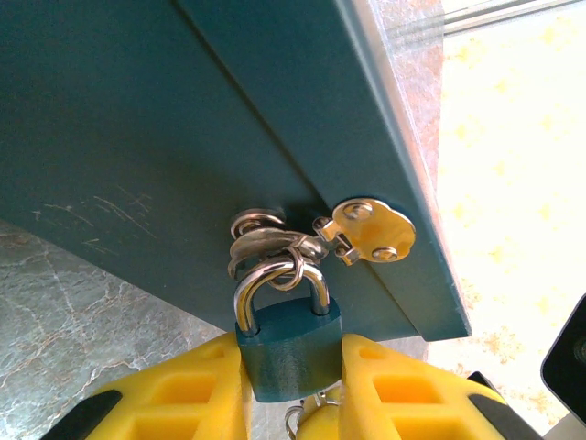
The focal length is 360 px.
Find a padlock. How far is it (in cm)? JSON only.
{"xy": [289, 341], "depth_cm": 7.7}
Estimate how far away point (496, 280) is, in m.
0.579
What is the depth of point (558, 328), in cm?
52.7
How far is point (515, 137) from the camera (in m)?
0.587
